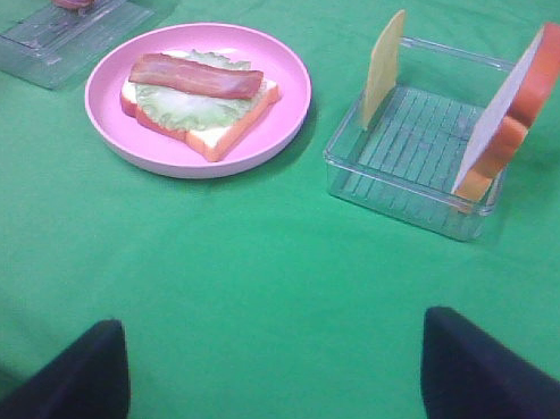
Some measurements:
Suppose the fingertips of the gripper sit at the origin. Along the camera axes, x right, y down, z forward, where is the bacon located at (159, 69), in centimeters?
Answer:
[-10.0, -15.7, 40.7]
